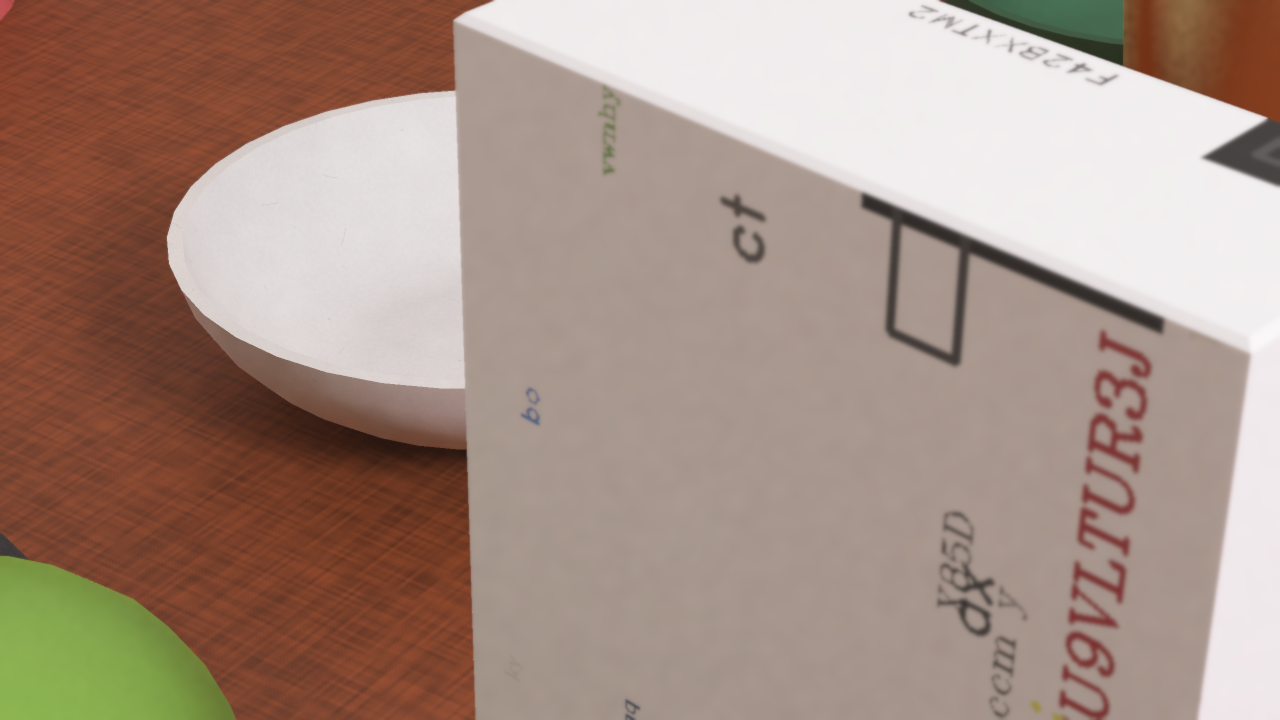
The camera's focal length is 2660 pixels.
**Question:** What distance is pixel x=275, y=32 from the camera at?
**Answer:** 68.6 cm

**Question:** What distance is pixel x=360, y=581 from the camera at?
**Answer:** 48.0 cm

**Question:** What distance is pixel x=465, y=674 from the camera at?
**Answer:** 45.7 cm

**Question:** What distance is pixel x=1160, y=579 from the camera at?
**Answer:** 21.9 cm

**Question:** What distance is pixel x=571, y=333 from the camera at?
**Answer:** 26.2 cm

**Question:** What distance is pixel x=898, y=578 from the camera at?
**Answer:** 24.2 cm

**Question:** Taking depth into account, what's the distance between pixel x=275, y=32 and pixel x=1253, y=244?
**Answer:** 49.6 cm

